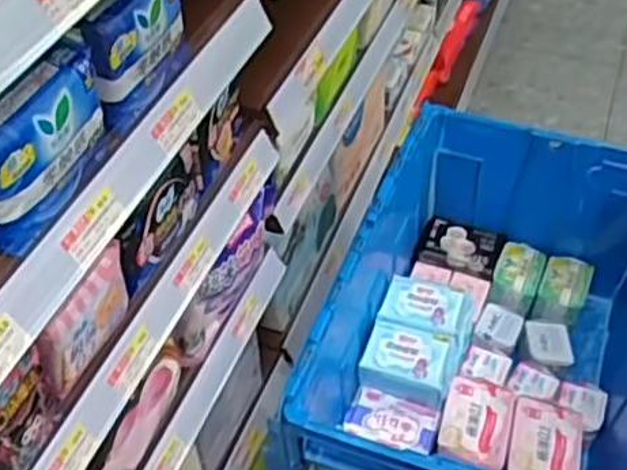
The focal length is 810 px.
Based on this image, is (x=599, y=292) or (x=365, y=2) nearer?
(x=365, y=2)

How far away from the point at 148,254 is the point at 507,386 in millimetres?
604

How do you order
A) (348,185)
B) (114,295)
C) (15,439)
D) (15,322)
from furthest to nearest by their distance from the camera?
(348,185) → (114,295) → (15,439) → (15,322)

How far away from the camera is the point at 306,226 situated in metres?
1.273

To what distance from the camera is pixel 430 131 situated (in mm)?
1201

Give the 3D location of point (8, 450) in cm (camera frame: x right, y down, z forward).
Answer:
(-22.7, 16.0, 60.2)

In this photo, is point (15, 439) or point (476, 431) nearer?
point (15, 439)

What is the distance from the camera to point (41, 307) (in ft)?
1.869

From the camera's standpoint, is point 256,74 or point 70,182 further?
point 256,74

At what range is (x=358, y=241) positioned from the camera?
1.017m

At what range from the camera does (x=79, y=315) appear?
64.3cm

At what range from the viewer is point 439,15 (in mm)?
1739

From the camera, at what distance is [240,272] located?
0.903 m

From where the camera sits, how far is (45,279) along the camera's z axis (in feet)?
1.878

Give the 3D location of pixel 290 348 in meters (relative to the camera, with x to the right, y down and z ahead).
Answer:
(-0.036, 0.174, 1.242)

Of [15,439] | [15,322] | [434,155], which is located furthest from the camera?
[434,155]

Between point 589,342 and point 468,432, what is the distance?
0.328 meters

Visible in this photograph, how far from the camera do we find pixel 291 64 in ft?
2.998

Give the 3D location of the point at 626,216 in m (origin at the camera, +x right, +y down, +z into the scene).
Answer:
(0.462, -0.027, 1.195)

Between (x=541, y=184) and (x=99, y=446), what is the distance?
0.784m

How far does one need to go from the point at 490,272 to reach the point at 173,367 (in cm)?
60.7

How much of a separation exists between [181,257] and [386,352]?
392 millimetres

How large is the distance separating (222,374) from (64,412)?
317 millimetres
